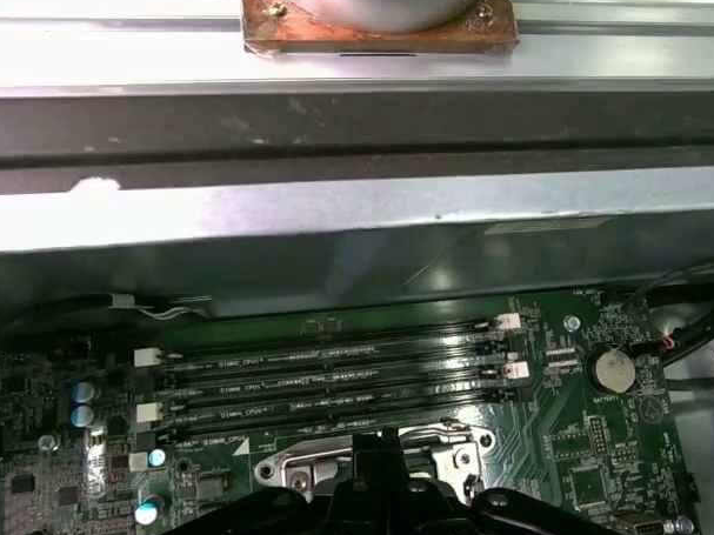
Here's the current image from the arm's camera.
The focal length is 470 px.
(1) Give me the depth of the point at x=160, y=313. Give it in inches.
Solution: 6.7
(2) How far off is the point at x=226, y=327 from the point at x=160, y=313 in inches?
Solution: 1.2
(3) Distance of the point at x=566, y=108 from the lens in inches?
Solution: 2.6
(4) the point at x=708, y=407 further from lens than the point at x=226, y=327
Solution: Yes.
